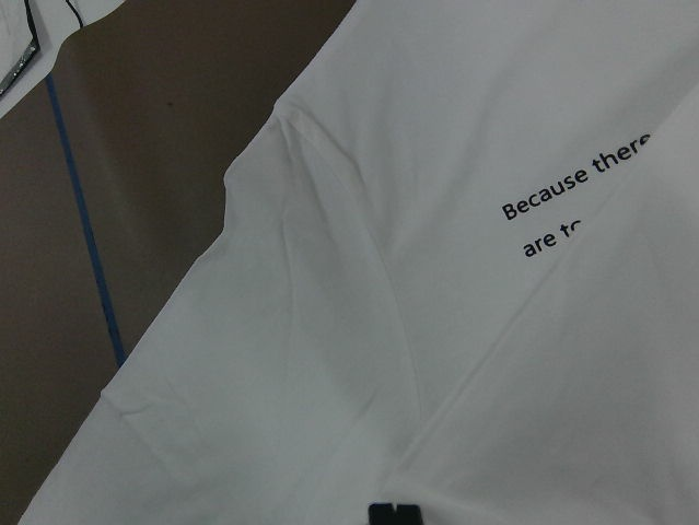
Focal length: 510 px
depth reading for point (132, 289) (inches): 15.8
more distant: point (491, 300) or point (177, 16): point (177, 16)
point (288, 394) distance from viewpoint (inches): 13.0
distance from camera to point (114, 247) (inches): 16.3
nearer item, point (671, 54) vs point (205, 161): point (671, 54)
